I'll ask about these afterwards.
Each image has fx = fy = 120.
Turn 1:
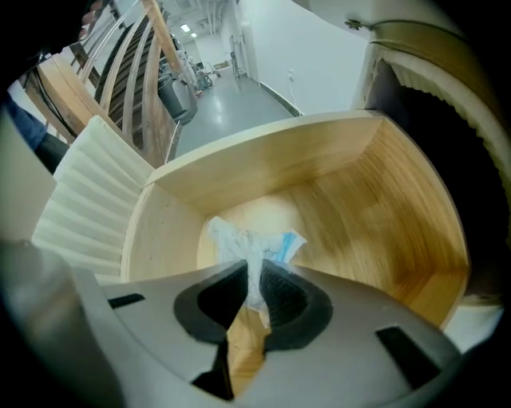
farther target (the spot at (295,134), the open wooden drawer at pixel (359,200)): The open wooden drawer at pixel (359,200)
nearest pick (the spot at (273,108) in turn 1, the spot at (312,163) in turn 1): The spot at (312,163) in turn 1
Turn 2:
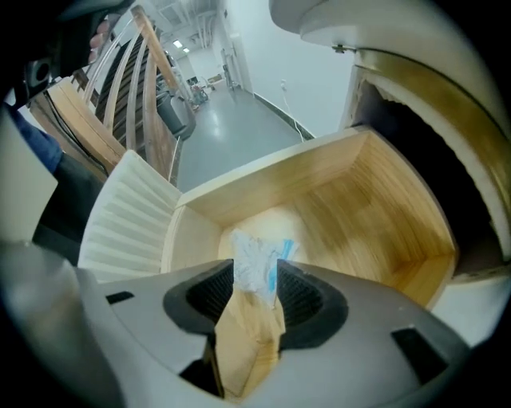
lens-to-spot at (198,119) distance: 177.9 cm
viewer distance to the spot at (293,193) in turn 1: 17.3 cm
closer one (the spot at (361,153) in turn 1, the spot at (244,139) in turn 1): The spot at (244,139) in turn 1
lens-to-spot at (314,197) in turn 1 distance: 16.4 cm
